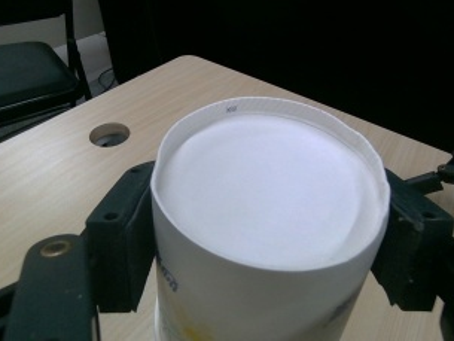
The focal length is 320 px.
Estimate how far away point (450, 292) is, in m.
0.066
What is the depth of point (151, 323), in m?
0.243
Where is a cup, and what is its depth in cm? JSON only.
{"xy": [270, 188], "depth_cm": 8.1}
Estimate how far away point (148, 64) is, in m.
1.523
